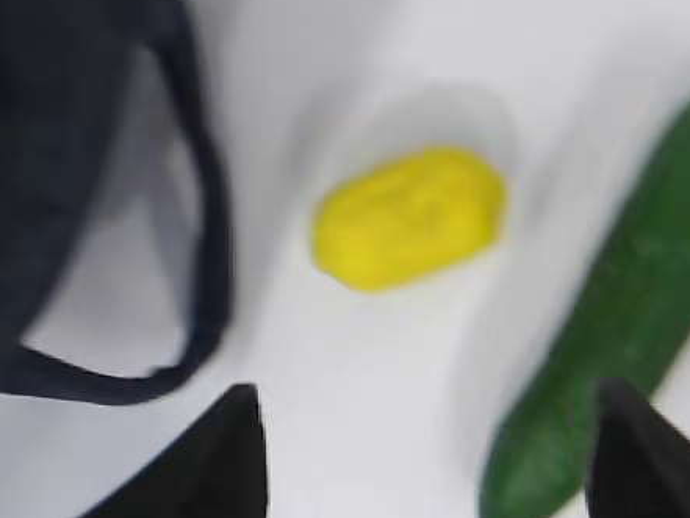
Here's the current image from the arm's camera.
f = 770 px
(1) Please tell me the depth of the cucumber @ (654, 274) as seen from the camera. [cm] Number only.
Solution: 24.2
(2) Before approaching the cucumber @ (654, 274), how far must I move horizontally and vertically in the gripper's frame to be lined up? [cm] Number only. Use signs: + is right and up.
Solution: (7.6, -2.7)
